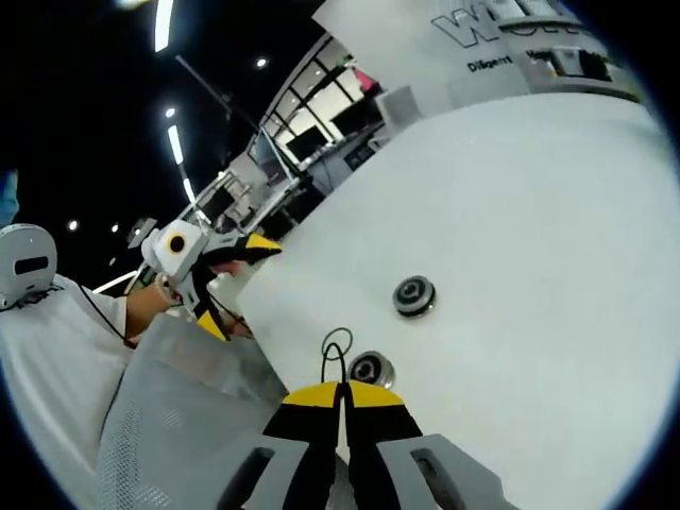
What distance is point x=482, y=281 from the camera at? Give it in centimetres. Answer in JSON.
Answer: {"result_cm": 18.6}
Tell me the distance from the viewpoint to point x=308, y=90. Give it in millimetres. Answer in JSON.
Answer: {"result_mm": 2909}
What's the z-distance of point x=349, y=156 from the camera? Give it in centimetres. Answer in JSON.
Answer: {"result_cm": 202.6}
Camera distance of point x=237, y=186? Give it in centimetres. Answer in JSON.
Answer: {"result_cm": 448.4}
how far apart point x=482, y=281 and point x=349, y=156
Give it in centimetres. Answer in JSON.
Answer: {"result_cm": 216.2}
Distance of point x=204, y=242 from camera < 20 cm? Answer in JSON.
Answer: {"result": false}
